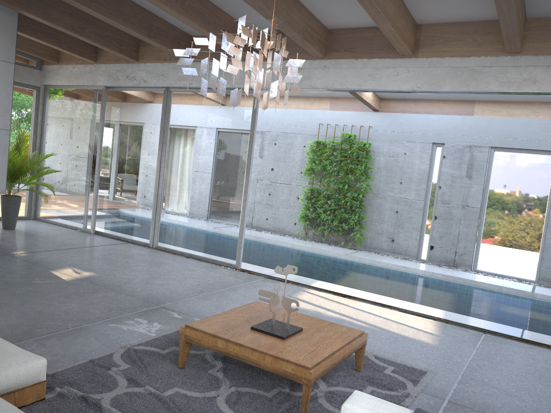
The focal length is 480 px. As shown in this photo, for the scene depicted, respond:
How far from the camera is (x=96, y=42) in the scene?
24.2ft

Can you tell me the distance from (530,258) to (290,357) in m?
7.50

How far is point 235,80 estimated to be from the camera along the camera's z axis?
9.24 feet

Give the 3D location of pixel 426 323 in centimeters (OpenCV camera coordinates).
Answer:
(176, 137, 557)

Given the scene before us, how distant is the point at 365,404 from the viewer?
2294mm

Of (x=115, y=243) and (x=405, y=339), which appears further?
(x=115, y=243)

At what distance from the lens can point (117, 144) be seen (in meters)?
8.68

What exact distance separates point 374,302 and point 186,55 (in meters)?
4.38

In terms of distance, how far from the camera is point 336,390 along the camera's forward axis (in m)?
3.55

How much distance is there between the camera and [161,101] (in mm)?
8108

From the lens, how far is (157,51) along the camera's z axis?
793 cm

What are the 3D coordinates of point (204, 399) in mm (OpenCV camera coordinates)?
(-472, 1290, 3183)

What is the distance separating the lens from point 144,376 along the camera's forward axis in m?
3.42

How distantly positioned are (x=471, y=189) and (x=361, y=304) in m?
4.65

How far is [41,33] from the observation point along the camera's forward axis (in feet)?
25.4

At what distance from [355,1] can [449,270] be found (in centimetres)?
581

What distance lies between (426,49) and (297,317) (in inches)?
143

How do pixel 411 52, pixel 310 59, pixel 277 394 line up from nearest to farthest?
pixel 277 394
pixel 411 52
pixel 310 59

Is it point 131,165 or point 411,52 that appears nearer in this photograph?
point 411,52

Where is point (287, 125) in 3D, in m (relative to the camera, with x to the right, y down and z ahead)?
(0.29, -1.98, 11.59)

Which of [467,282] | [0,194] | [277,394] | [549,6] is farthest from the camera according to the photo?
[0,194]

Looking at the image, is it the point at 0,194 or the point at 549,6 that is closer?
the point at 549,6

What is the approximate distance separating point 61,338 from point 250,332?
64.1 inches
